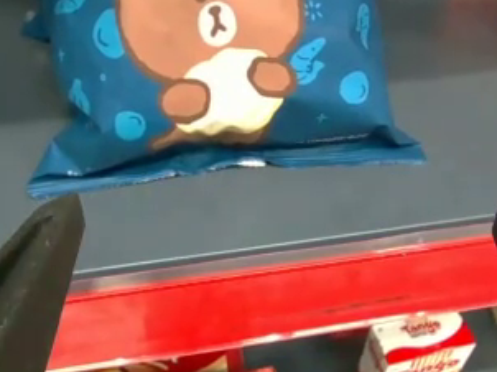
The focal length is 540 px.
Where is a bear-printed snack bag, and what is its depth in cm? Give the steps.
Location: (216, 41)
Endpoints: (55, 65), (382, 65)
Apparent span = 382 - 55 = 327 px
Real span: about 16.4 cm
Distance from the camera = focal length * real span / apparent span = 540 * 16.4 / 327 = 27.1 cm
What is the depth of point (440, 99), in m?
0.347
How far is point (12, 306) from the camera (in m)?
0.088
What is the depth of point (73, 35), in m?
0.250
